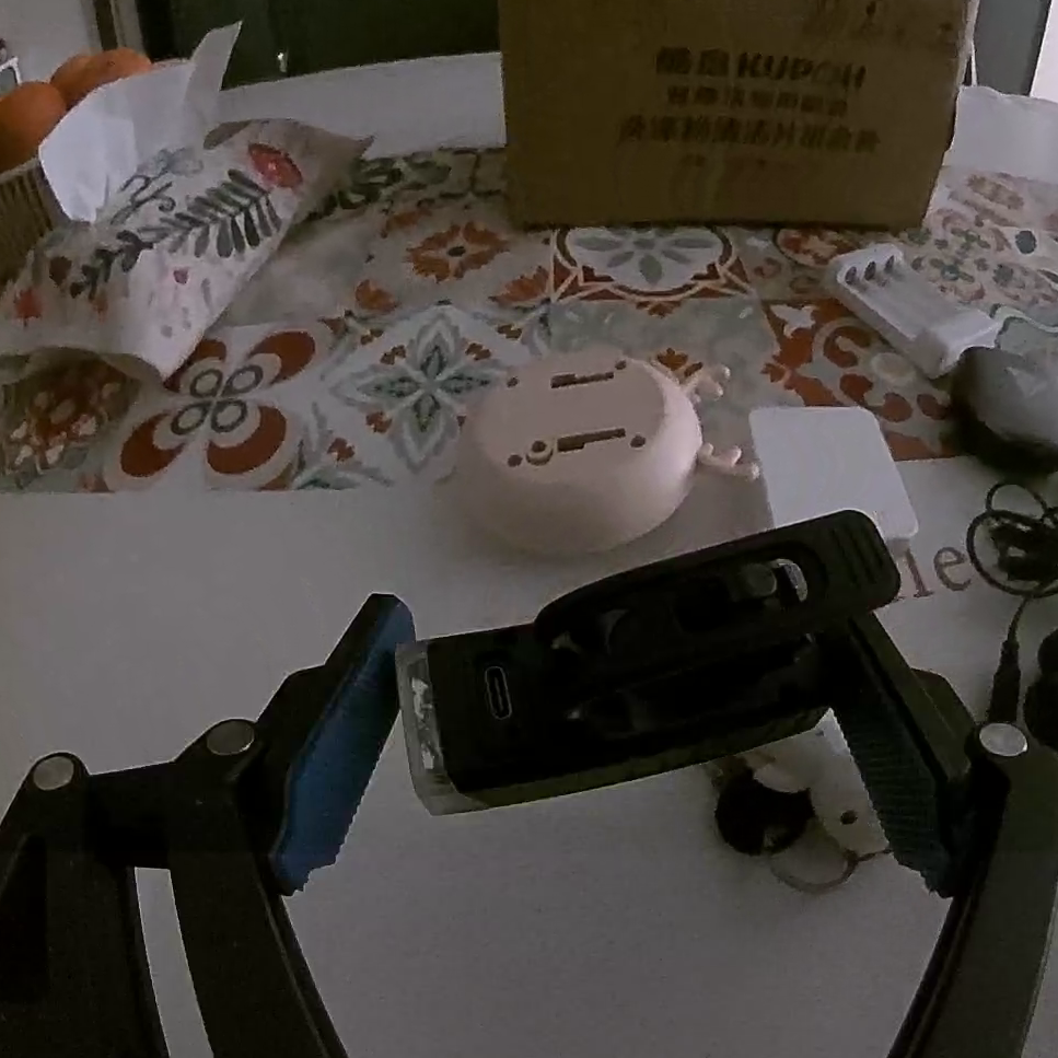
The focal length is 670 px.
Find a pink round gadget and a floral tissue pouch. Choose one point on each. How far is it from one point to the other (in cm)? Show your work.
Pink round gadget: at (582, 451), depth ~ 17.7 cm
Floral tissue pouch: at (132, 282), depth ~ 21.1 cm
Difference across the image ~ 19.2 cm
Depth difference = 21.1 - 17.7 = 3.4 cm
Distance = sqrt(difference across the image**2 + depth difference**2) = sqrt(19.2**2 + 3.4**2) = 19.5 cm
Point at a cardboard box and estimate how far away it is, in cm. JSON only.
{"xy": [686, 76], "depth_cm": 26.6}
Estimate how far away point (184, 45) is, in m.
1.241
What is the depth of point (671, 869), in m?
0.132
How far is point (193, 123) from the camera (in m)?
0.266
